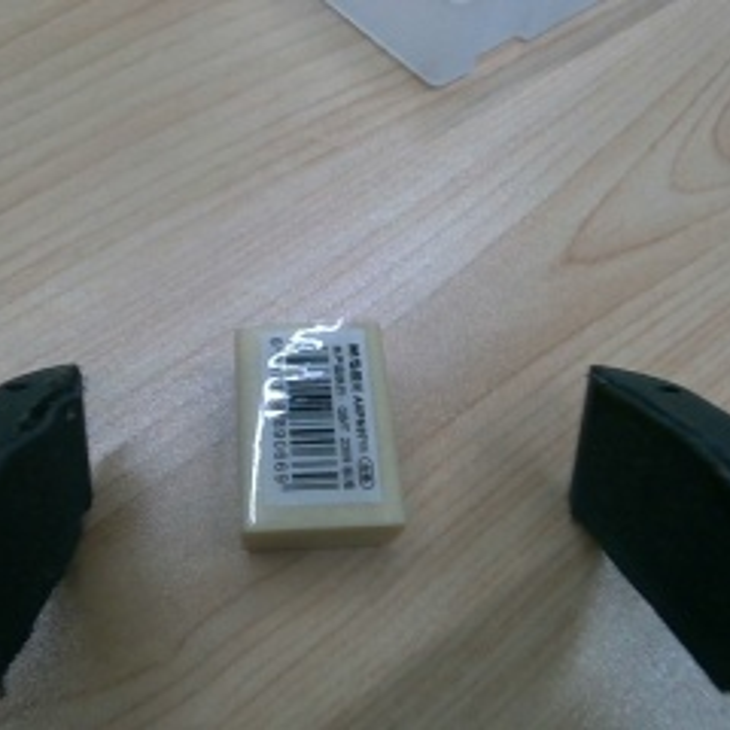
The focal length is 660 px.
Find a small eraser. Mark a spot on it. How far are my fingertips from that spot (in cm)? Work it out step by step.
Where the fingertips would meet: at (324, 409), depth ≈ 11.4 cm
Small eraser: at (317, 454), depth ≈ 9.4 cm
Ahead = object depth - fingertip depth = 9.4 - 11.4 = -2.0 cm
Right of the fingertips ≈ -0.3 cm
Down from the fingertips ≈ 0.5 cm
Distance = √(ahead² + right² + down²) = √((-2.0)² + (-0.3)² + 0.5²) = 2.1 cm
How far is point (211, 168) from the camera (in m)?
0.135
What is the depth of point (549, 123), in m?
0.142
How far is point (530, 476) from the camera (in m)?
0.105
